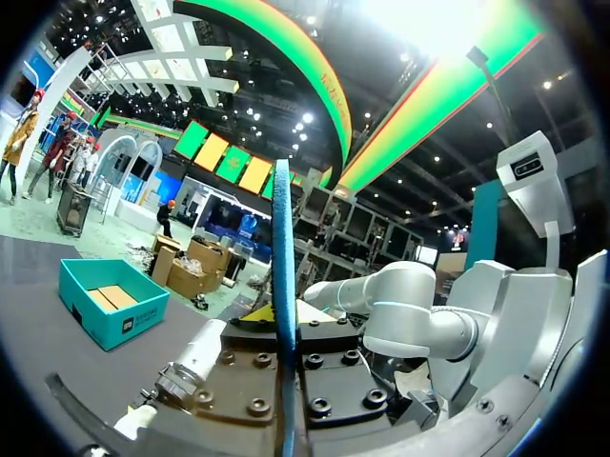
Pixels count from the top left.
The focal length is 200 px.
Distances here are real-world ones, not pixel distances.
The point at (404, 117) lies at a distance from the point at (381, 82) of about 125 cm.
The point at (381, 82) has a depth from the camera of 362 cm.
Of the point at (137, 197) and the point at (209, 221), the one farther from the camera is the point at (209, 221).
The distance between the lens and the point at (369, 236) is 242 cm.
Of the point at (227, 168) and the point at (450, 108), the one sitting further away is the point at (227, 168).
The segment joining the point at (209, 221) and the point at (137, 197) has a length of 265 cm.
